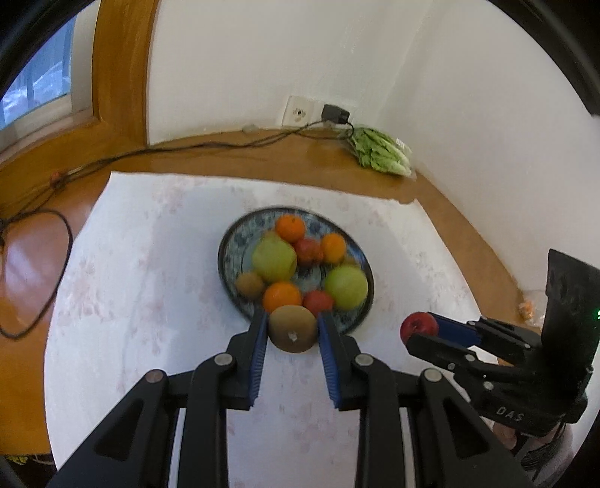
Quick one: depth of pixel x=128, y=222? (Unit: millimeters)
230
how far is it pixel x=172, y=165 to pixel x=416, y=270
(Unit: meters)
0.434
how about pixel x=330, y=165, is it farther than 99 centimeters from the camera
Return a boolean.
False
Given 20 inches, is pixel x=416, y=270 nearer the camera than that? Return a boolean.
True
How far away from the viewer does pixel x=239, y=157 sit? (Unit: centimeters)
39.2
